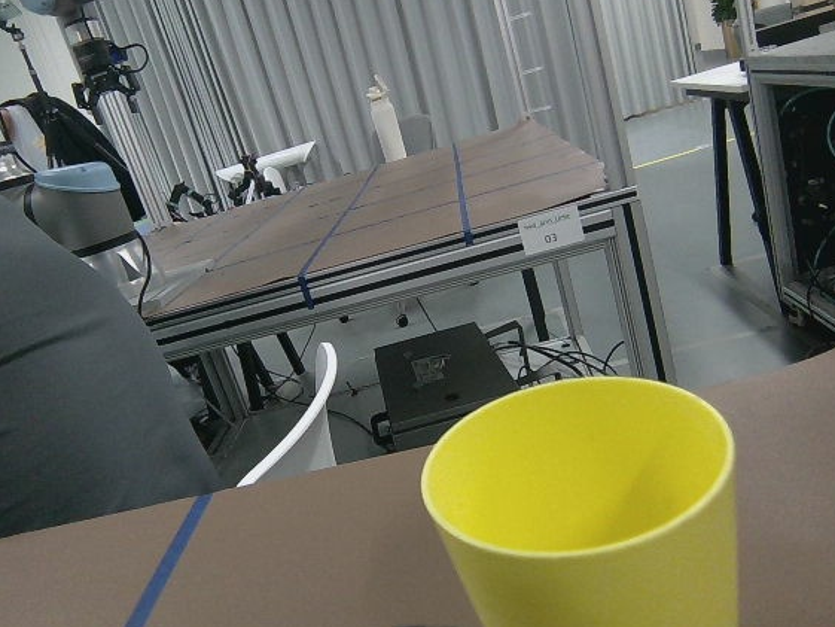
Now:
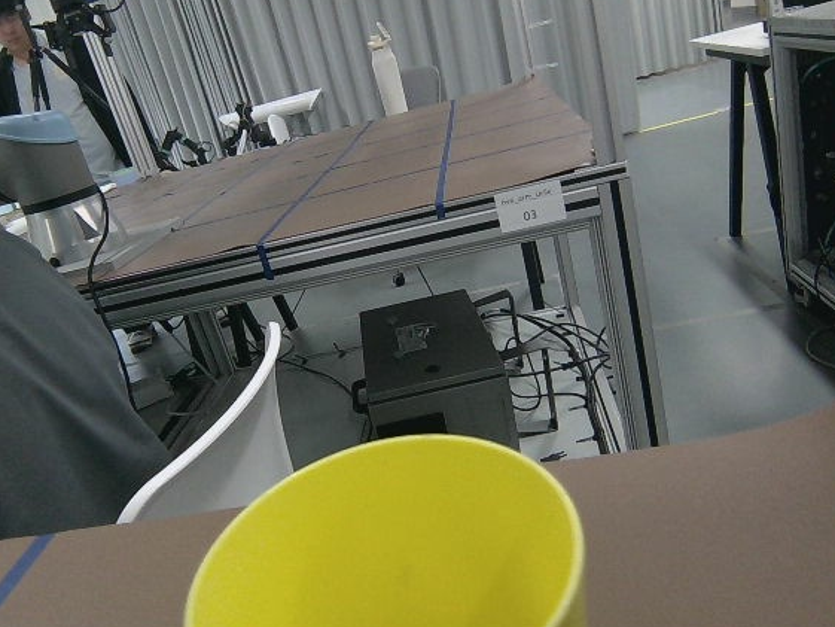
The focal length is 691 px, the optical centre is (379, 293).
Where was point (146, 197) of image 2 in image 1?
[166, 245]
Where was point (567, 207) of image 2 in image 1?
[585, 230]
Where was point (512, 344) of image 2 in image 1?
[524, 373]
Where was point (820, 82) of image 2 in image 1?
[796, 115]
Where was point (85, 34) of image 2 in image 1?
[109, 94]
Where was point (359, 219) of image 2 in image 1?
[391, 249]
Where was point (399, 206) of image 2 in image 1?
[428, 235]
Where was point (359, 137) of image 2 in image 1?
[369, 181]
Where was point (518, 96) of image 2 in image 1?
[518, 136]
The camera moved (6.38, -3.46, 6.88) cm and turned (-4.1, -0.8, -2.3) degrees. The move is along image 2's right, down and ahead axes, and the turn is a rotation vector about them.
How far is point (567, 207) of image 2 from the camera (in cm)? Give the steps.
In image 1: (585, 230)
Lens distortion: small
With the camera's turn undone = (585, 230) rotated by (4.1, 0.8, 2.3) degrees = (601, 188)
Disparity in x = 601 - 567 = 34 px
Pixels from centre = 601 - 379 = 222 px
Depth = (focal length * move right - pixels from centre * move ahead) / disparity = (691 * 6.38 - 222 * 6.88) / 34 = (4408.58 - 1527.36) / 34 = 2881.22 / 34 = 84.7 cm
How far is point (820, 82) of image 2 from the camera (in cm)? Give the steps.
In image 1: (796, 115)
Lens distortion: small
With the camera's turn undone = (796, 115) rotated by (4.1, 0.8, 2.3) degrees = (826, 77)
Disparity in x = 826 - 820 = 6 px, too small to triangulate
Estimated depth ~ 187.2 cm
